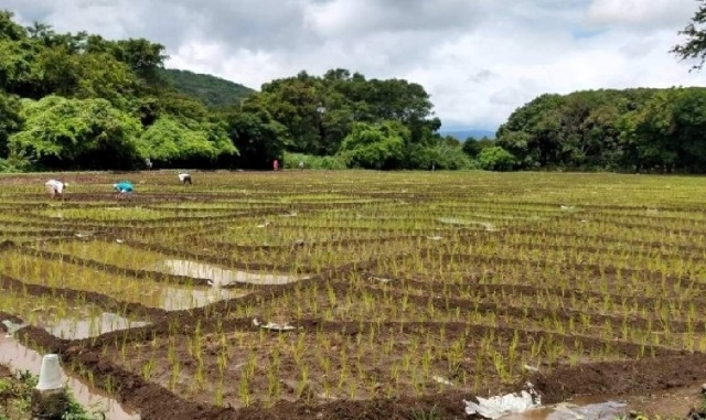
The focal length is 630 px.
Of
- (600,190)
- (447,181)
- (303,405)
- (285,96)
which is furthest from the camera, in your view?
(285,96)

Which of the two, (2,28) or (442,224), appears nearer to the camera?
(442,224)

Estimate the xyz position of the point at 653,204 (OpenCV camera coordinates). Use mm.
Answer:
(8789, -161, 18312)

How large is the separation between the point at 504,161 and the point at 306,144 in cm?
1912

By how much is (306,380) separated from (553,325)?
8.65 ft

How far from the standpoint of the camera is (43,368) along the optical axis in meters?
3.38

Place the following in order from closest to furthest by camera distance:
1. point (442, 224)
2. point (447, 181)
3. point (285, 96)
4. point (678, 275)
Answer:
point (678, 275), point (442, 224), point (447, 181), point (285, 96)

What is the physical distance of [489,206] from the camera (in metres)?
17.0

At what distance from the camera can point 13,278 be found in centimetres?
734

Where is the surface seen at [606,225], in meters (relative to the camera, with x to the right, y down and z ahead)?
(5.28, 0.32, 13.06)

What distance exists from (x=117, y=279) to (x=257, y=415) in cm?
450

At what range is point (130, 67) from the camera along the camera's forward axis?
4647cm

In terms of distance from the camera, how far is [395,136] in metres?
53.0

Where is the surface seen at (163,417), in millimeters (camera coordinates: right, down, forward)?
(-1135, 1244, 3756)

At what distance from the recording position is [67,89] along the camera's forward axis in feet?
115

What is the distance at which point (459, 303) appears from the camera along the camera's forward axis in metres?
6.42

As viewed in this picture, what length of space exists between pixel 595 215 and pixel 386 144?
121 feet

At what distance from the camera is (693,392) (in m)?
4.24

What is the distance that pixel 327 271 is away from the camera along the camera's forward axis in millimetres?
7918

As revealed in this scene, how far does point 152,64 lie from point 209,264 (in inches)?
1713

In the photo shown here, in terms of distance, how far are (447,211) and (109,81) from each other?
92.9ft

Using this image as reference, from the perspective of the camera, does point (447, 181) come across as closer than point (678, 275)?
No

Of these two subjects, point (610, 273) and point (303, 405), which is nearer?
point (303, 405)
